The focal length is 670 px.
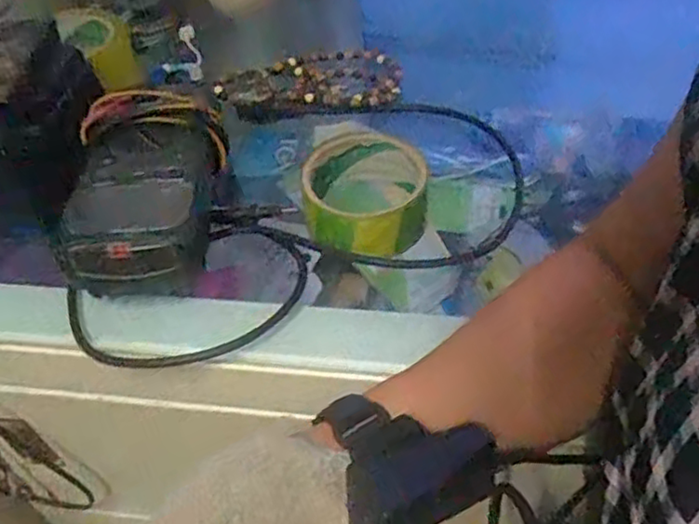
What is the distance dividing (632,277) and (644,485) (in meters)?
0.151

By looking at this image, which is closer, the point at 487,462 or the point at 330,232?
the point at 487,462

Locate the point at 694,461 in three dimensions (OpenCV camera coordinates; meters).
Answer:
(0.107, 0.062, 0.206)

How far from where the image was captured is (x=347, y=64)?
0.613 m

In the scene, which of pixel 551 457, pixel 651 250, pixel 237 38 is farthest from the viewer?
pixel 237 38

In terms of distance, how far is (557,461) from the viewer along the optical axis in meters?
0.317

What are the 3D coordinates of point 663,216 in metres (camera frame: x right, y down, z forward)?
(0.165, -0.024, 0.351)

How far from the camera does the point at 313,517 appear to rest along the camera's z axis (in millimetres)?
299

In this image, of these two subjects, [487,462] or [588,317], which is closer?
[487,462]

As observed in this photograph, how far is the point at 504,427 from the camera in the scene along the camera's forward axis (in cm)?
32.8

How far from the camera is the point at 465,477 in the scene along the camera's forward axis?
1.040 ft

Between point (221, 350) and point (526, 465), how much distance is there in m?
0.187

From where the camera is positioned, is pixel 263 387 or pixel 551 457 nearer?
pixel 551 457

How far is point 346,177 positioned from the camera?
1.630 feet

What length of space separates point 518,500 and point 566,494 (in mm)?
22

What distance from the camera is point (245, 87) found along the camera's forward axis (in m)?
0.565

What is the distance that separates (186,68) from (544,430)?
17.20 inches

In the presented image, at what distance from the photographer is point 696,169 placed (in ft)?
0.866

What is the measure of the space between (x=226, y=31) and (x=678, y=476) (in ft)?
2.091

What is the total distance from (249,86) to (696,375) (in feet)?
1.448

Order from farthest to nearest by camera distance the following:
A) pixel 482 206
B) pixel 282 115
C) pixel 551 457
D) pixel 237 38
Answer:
pixel 482 206, pixel 237 38, pixel 282 115, pixel 551 457

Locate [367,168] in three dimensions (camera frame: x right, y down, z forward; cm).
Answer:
(1.3, -6.9, 49.6)

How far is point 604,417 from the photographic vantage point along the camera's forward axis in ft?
1.060
